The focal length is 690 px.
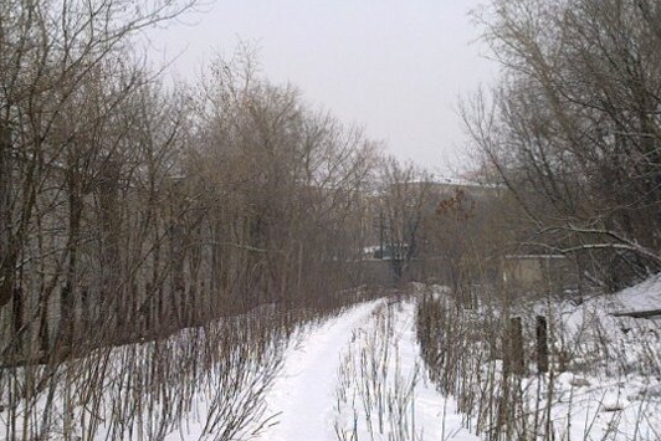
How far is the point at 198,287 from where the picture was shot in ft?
31.8

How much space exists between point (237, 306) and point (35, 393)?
5.39m

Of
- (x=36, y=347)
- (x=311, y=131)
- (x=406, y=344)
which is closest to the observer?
(x=36, y=347)

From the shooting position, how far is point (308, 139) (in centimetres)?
2892

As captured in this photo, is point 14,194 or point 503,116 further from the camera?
point 503,116

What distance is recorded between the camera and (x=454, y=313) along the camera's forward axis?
1051 centimetres

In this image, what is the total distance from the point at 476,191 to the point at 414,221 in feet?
81.3

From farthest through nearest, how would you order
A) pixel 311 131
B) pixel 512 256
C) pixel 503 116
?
pixel 311 131
pixel 503 116
pixel 512 256

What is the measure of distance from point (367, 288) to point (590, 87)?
20.5 meters

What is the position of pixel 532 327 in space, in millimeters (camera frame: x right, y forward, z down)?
(3692, 12511, 1959)

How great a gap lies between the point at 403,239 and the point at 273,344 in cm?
3593

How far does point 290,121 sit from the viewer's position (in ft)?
90.7

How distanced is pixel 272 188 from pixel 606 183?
804 centimetres

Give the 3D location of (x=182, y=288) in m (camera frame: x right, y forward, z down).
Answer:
(-1.65, 7.74, 0.77)

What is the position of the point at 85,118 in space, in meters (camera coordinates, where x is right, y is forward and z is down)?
(-2.16, 6.22, -0.89)

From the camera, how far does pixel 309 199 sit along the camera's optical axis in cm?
2139

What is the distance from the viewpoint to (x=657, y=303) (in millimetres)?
14821

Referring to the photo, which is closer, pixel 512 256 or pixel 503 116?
pixel 512 256

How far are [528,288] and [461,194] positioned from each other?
7.17 m

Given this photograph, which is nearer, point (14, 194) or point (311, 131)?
point (14, 194)

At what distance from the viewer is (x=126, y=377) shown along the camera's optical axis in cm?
602

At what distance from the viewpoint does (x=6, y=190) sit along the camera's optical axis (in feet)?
17.4

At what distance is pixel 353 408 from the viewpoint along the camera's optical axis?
275 inches
